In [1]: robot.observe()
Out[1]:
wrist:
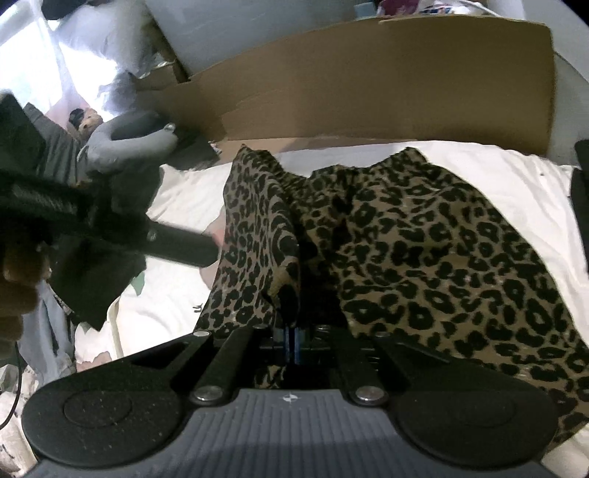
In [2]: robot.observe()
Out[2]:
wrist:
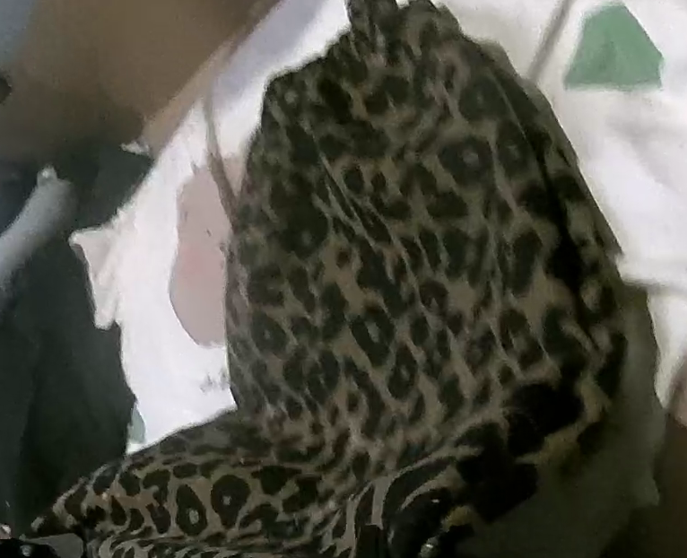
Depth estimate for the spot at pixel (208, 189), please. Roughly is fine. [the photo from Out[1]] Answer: About 0.50 metres
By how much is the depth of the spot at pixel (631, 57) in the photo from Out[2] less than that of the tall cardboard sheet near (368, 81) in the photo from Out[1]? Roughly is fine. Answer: 0.13 metres
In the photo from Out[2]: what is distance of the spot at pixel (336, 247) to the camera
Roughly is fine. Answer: About 0.34 metres
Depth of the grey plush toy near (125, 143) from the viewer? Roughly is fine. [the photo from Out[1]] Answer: About 0.54 metres
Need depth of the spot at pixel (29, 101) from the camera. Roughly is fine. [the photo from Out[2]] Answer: About 0.86 metres
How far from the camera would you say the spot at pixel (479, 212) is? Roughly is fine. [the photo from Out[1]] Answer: About 0.23 metres
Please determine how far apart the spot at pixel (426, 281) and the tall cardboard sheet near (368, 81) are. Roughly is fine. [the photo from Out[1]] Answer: About 0.33 metres
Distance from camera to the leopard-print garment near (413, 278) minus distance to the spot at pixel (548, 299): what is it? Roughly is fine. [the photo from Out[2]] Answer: About 0.07 metres
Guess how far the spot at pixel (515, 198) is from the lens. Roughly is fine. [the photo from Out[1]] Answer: About 0.24 metres
